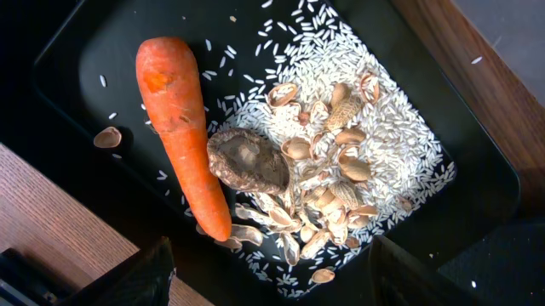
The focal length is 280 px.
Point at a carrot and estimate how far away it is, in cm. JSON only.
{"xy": [167, 72], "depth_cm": 14.1}
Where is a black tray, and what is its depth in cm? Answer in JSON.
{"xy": [89, 51], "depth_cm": 16.5}
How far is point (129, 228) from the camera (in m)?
0.166
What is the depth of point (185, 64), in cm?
14.6
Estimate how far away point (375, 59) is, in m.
0.169
